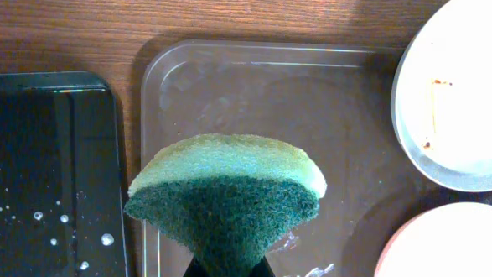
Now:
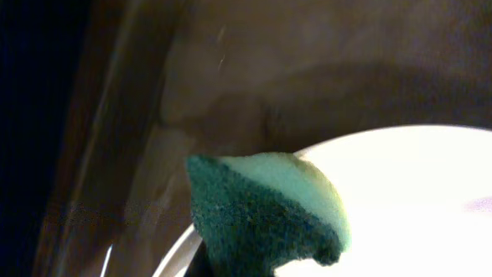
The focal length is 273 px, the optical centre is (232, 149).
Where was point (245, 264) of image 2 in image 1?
on the gripper
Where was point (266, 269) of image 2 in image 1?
on the gripper
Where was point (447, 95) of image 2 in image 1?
[265, 116]
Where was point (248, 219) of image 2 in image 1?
moved
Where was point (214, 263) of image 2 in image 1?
on the gripper
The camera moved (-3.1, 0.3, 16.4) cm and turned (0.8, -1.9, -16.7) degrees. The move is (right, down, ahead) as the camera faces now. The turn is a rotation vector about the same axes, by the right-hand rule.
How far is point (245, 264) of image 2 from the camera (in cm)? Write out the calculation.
Match in image 1: it moves with the camera, so can't triangulate
Estimated depth ≈ 6.9 cm
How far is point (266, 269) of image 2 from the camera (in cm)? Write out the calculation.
Match in image 1: it moves with the camera, so can't triangulate
Estimated depth ≈ 7.1 cm
